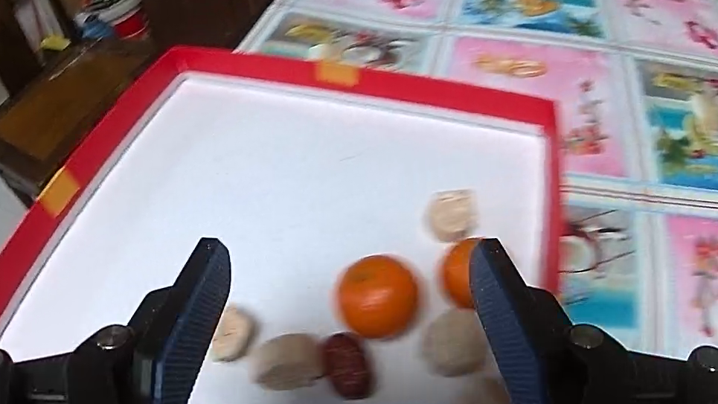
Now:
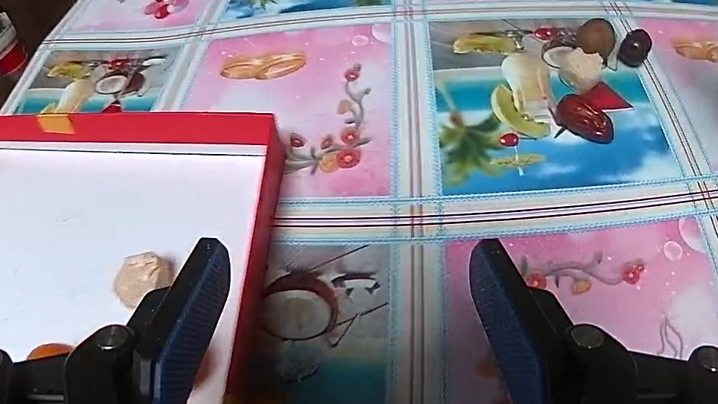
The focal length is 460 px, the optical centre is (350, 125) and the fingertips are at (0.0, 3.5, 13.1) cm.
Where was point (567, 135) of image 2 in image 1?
out of view
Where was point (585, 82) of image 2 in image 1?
out of view
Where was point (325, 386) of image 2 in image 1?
[594, 307]
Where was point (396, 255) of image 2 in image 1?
[636, 219]
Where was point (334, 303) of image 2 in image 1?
[597, 247]
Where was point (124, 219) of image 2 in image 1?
[415, 166]
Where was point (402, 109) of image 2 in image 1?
[627, 119]
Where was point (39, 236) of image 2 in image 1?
[313, 170]
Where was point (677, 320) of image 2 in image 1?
out of view
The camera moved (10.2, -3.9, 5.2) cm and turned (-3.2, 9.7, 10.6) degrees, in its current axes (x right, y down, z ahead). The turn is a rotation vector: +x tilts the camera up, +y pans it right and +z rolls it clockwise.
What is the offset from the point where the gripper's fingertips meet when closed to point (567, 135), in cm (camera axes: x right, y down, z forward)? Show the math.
Match in image 1: out of view, so can't triangulate
Depth by eye: about 20.5 cm
Right of the camera: about 10.5 cm
Down from the camera: about 0.4 cm
Offset = (right, down, depth) - fingertips = (10.5, 0.4, 20.5) - (0.0, 3.5, 13.1) = (10.5, -3.1, 7.4) cm
Between the fingers? no
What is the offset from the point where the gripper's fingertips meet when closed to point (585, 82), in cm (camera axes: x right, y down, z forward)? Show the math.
Match in image 1: out of view, so can't triangulate
Depth by eye: about 21.4 cm
Right of the camera: about 12.1 cm
Down from the camera: about -2.2 cm
Offset = (right, down, depth) - fingertips = (12.1, -2.2, 21.4) - (0.0, 3.5, 13.1) = (12.1, -5.7, 8.3) cm
Between the fingers? no
